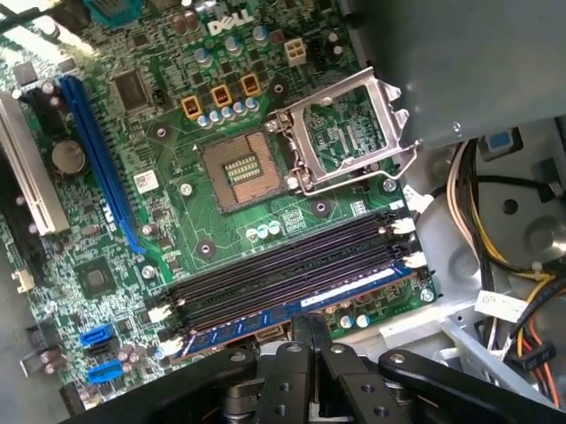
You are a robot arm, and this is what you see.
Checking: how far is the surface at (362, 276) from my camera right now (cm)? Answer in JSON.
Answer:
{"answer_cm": 20.0}
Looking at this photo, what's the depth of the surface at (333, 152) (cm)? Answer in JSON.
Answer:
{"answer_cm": 21.0}
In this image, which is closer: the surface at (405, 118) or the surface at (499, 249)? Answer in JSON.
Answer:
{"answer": "surface at (405, 118)"}
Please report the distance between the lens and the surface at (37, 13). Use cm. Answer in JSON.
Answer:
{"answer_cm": 20.4}
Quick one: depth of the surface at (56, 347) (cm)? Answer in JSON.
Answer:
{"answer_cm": 21.8}
